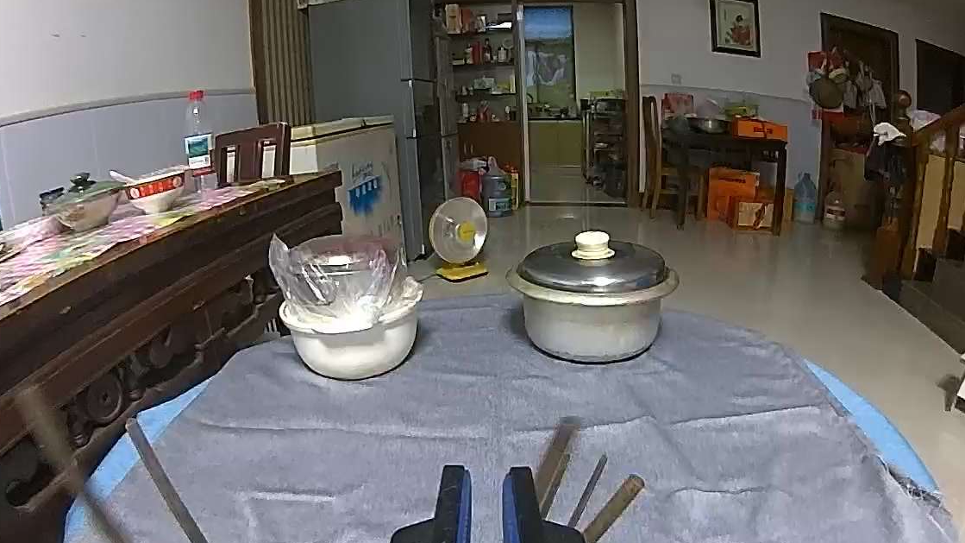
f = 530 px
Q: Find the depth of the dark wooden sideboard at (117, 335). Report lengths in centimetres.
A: 50.6cm.
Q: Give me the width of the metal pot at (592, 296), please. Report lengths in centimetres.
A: 19.8cm.
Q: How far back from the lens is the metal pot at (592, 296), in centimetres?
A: 59.3cm.
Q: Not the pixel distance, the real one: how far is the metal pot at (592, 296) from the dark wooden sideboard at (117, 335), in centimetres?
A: 55.1cm.
